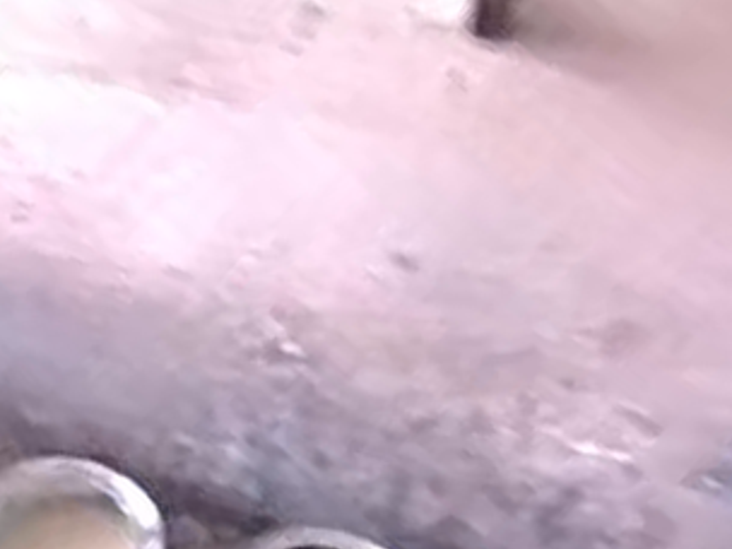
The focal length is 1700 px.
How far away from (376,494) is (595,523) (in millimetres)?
183

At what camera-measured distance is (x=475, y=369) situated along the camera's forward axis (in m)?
1.28

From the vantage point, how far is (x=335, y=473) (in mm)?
1427

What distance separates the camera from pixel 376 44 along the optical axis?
1037mm

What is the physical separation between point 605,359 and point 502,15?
1.119 ft

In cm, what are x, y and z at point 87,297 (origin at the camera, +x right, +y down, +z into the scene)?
(-21.4, 1.7, 129.6)

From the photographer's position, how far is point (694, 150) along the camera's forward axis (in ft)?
3.45

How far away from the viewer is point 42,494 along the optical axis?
1.34 m

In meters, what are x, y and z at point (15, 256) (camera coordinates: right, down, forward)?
(-0.267, -0.014, 1.281)

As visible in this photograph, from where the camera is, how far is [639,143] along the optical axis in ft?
3.47

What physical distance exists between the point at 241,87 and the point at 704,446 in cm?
46.0

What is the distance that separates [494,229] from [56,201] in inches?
12.39

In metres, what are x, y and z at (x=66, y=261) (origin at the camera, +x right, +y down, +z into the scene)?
(-0.225, -0.010, 1.265)

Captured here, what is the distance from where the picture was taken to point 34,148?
1.18m

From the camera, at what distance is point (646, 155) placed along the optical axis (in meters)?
1.06

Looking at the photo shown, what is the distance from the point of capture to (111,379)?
1.38 meters
